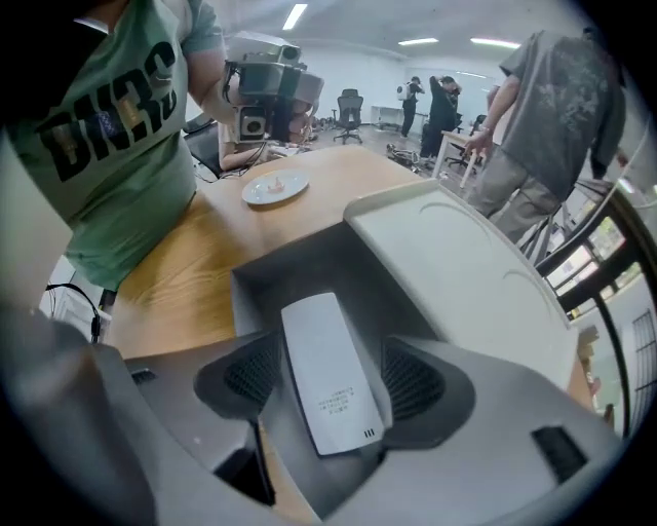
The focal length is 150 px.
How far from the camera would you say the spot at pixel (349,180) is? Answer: 32.9 centimetres
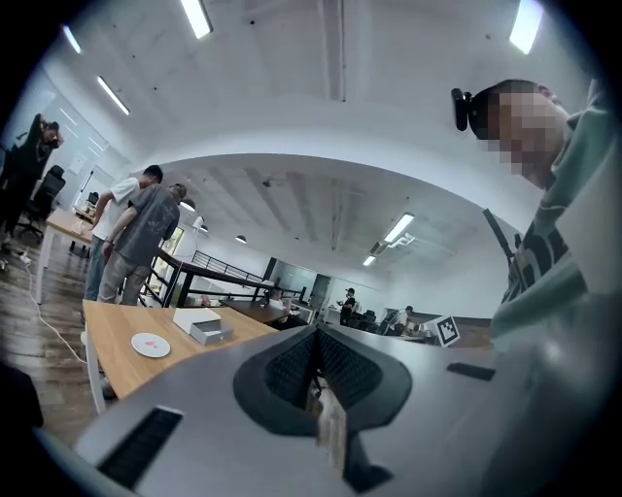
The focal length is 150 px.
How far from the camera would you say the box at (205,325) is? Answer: 64.6 centimetres
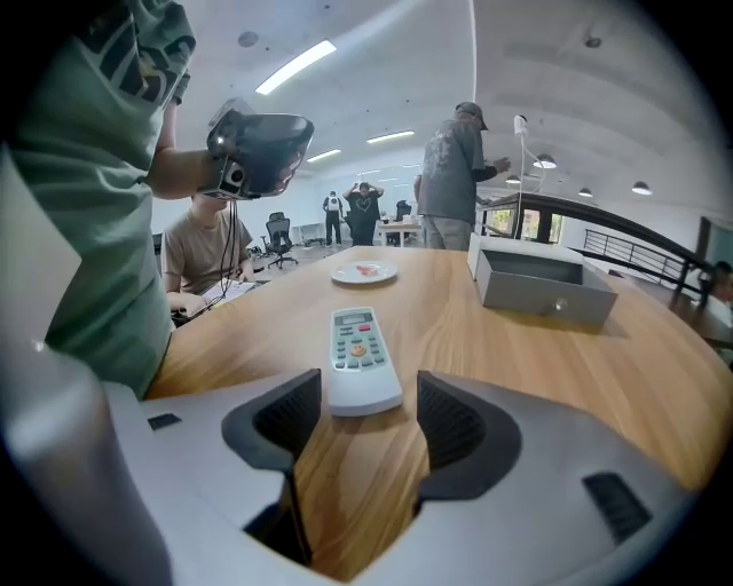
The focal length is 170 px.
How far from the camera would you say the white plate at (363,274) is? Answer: 37.3 centimetres
